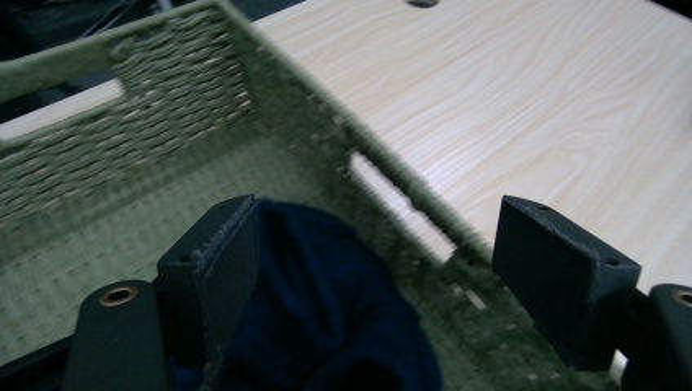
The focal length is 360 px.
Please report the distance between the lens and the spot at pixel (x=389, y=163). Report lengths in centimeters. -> 17.6 centimeters
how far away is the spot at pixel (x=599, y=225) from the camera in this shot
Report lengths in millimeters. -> 295 millimeters
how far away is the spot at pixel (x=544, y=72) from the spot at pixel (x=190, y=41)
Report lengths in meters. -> 0.366 meters
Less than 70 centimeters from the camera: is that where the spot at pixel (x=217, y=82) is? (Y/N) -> Y
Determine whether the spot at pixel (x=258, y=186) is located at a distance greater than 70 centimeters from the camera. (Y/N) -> N
